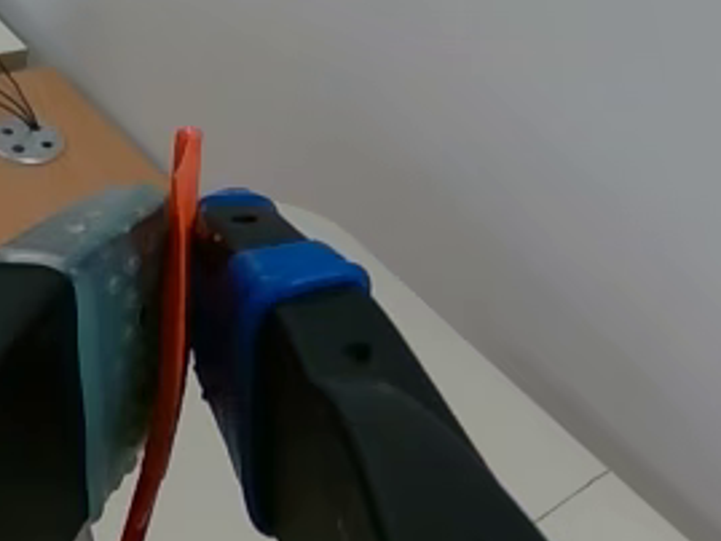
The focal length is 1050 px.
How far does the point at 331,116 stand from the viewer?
0.85 meters

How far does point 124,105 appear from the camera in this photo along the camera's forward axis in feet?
3.43

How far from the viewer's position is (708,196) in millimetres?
652

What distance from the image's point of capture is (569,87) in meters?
0.69

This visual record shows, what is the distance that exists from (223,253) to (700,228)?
59.6 cm

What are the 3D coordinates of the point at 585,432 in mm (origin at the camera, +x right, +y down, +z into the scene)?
(161, 116, 778)

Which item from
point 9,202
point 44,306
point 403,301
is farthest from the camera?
point 9,202

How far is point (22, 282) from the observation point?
3.79 inches

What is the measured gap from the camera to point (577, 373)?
30.17 inches

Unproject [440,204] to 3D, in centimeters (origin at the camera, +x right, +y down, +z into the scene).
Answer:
(6.0, -5.0, 80.2)

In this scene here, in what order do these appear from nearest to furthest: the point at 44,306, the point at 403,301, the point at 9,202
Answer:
the point at 44,306, the point at 403,301, the point at 9,202

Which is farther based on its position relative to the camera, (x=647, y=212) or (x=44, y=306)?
(x=647, y=212)

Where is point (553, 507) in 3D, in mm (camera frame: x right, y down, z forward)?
(98, 121, 556)

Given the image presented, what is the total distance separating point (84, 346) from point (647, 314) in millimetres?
643

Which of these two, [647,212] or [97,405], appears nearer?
[97,405]

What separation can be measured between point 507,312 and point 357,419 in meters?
0.72

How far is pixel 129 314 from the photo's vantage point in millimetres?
113

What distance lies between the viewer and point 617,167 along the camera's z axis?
68.9 cm

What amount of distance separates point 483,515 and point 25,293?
0.05 m

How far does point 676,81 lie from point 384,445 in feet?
1.99

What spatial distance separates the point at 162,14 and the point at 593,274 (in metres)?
0.48

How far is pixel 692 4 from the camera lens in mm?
619
